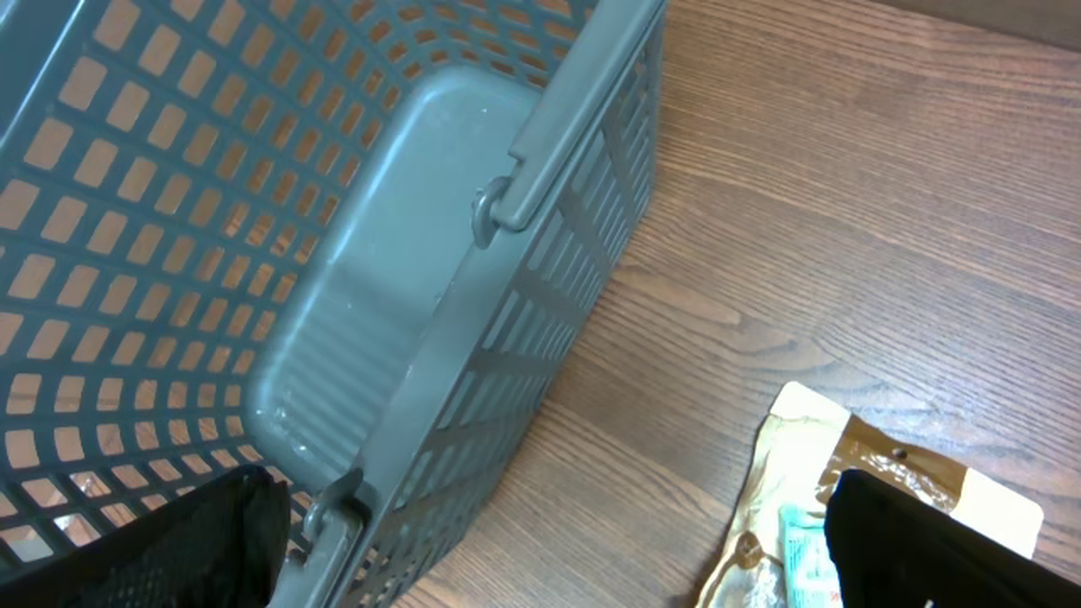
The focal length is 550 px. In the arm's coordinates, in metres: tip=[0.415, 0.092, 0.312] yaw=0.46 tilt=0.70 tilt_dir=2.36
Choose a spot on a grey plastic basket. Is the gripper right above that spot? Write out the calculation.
Grey plastic basket: pixel (328, 183)
Going straight down, the gripper lands at: (652, 437)
Gap right in the image: about -0.246 m
Gap up in the image: about 0.195 m
Image right, in the arm's axes = (cos(yaw), sin(yaw)) = (cos(0.46), sin(0.46)) = (0.896, 0.444)
Image up, in the arm's axes = (-sin(yaw), cos(yaw)) = (-0.444, 0.896)
Move = gap right * image right + gap up * image up = -0.246 * (0.896, 0.444) + 0.195 * (-0.444, 0.896) = (-0.307, 0.065) m
New position = tip + move = (0.415, 0.092) + (-0.307, 0.065) = (0.108, 0.157) m
Length of the move = sqrt((-0.307)^2 + 0.065^2) = 0.314 m
Lined up (within 0.02 m)? 0.314 >= 0.02, so no
